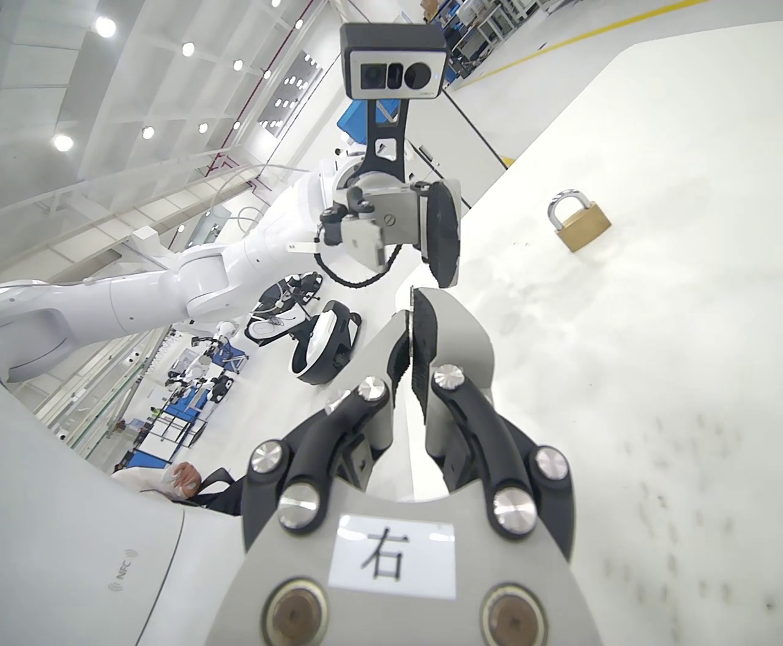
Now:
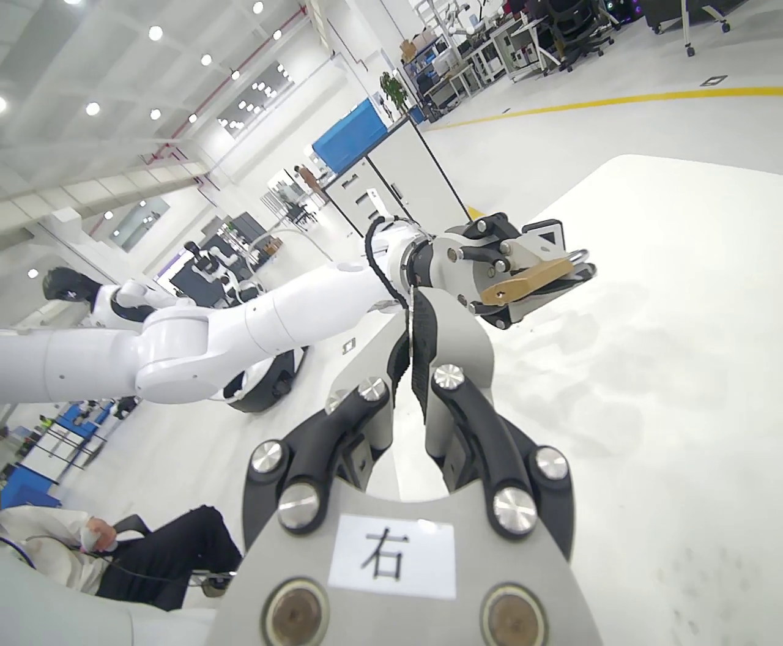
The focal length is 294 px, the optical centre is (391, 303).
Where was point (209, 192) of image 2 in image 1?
[262, 193]
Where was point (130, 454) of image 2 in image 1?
[225, 431]
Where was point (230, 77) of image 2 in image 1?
[263, 78]
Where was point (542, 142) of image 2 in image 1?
[587, 70]
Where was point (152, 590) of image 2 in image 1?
hidden
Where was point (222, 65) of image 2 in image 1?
[253, 66]
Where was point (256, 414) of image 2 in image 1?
[322, 385]
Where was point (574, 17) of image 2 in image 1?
out of view
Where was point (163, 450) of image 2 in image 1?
[250, 425]
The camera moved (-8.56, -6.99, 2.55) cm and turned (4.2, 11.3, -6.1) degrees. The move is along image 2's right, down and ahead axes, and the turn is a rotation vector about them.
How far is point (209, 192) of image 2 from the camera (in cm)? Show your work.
Match in image 1: (262, 193)
Lens distortion: small
Without the rotation = (262, 193) rotated by (-4.2, -11.3, 6.1) degrees = (203, 189)
Parallax in x = 203 - 209 = -6 px, too small to triangulate
Depth: about 550.0 cm
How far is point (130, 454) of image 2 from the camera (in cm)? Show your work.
Match in image 1: (225, 431)
Lens distortion: too large to triangulate
Depth: about 313.3 cm
